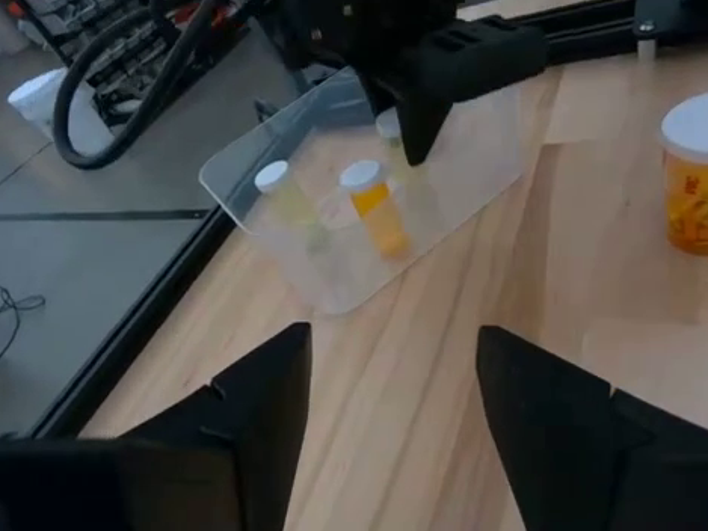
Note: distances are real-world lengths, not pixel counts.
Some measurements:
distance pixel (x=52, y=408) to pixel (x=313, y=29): 289 mm
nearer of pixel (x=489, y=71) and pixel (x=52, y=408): Pixel (x=489, y=71)
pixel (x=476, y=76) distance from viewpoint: 206 mm
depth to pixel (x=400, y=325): 282 mm
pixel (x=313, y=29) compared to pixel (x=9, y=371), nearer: Pixel (x=313, y=29)
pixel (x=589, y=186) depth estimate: 301 mm
